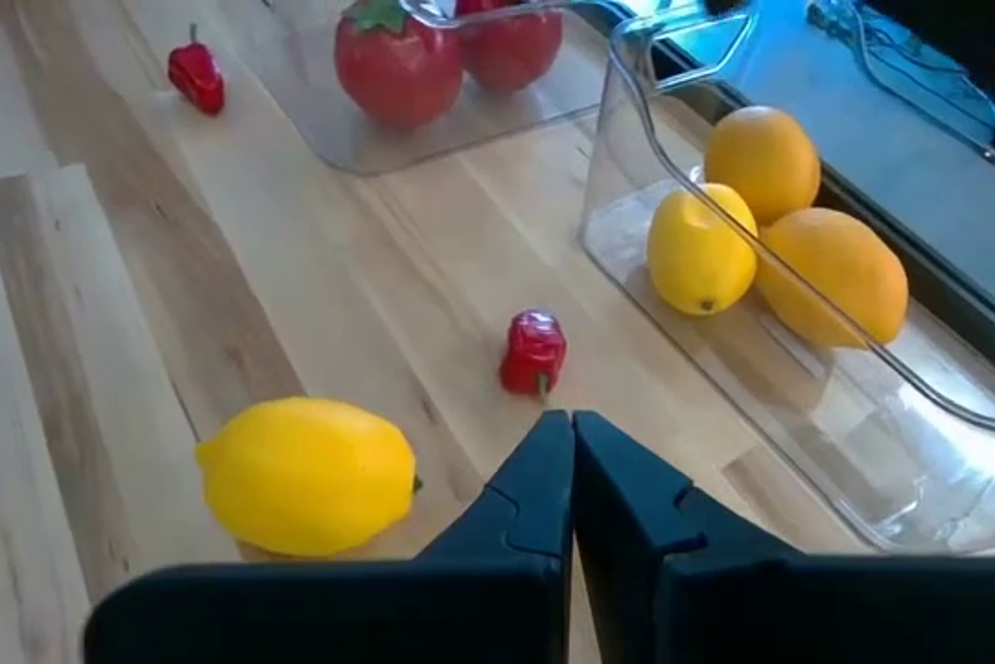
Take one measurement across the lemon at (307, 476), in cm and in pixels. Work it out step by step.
Actual size ≈ 6.6 cm
Opposite edges: (203, 476), (413, 476)
Size in pixels = 413 − 203 = 210 px
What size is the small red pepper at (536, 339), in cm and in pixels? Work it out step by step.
Actual size ≈ 3.7 cm
Opposite edges: (525, 393), (543, 310)
Size in pixels = √((543 − 525)² + (393 − 310)²) = 85 px
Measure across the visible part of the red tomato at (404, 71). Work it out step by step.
Actual size ≈ 6.6 cm
Opposite edges: (338, 34), (454, 99)
Size in pixels = √((454 − 338)² + (99 − 34)²) = 133 px
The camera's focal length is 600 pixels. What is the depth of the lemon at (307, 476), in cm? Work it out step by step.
Depth = focal length × actual size ÷ size in pixels = 600 × 6.6 ÷ 210 = 18.9 cm
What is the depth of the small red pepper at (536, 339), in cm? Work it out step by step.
Depth = focal length × actual size ÷ size in pixels = 600 × 3.7 ÷ 85 = 26.1 cm
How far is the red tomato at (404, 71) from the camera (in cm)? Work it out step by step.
Depth = focal length × actual size ÷ size in pixels = 600 × 6.6 ÷ 133 = 29.8 cm
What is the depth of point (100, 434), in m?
0.222
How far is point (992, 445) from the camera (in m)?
0.293
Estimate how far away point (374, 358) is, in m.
0.262
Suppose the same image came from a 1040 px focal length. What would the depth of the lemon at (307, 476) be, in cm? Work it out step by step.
Depth = focal length × actual size ÷ size in pixels = 1040 × 6.6 ÷ 210 = 32.7 cm
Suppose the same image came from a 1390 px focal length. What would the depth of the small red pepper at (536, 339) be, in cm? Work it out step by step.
Depth = focal length × actual size ÷ size in pixels = 1390 × 3.7 ÷ 85 = 60.5 cm
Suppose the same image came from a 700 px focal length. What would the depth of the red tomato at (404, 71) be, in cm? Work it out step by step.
Depth = focal length × actual size ÷ size in pixels = 700 × 6.6 ÷ 133 = 34.7 cm
